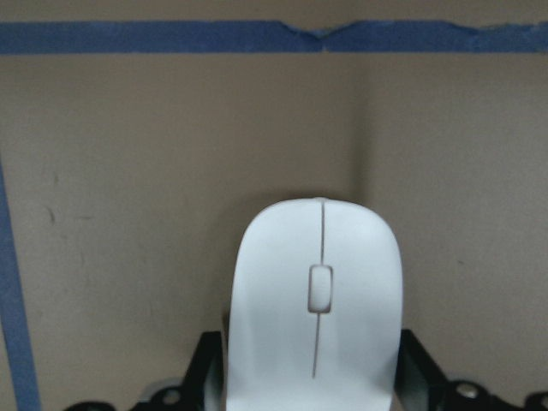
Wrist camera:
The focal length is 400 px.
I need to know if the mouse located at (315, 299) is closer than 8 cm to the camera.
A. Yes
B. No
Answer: B
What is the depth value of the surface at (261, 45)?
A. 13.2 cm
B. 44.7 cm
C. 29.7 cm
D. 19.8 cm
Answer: A
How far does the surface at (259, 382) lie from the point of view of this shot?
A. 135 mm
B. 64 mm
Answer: A
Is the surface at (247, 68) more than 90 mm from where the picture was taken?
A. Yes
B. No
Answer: A
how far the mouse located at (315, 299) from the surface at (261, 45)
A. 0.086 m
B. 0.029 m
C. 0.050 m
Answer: A
